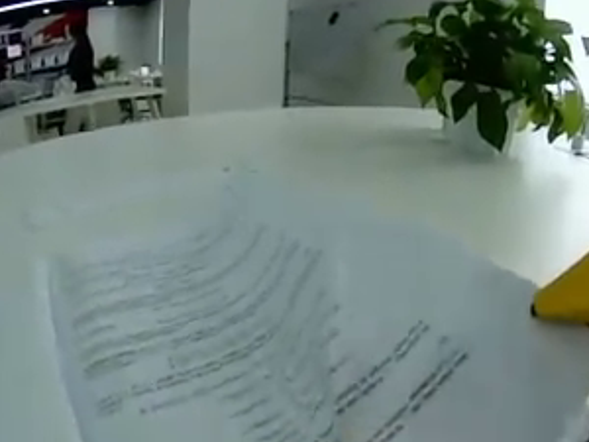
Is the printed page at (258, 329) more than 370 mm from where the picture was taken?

No.

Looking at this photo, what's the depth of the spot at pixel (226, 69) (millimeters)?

2718 mm.

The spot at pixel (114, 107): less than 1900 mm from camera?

No.

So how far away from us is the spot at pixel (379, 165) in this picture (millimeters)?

557 mm.

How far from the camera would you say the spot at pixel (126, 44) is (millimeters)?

5960 mm.

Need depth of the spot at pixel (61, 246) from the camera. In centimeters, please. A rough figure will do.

31 cm.

